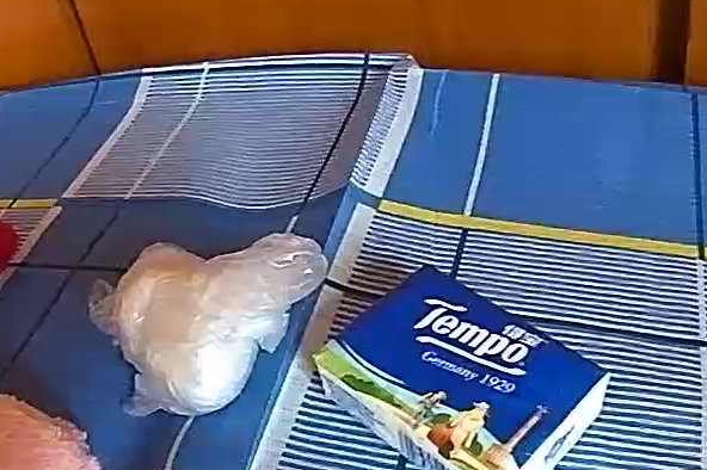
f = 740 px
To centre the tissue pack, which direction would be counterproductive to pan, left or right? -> left
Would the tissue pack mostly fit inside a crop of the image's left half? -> no
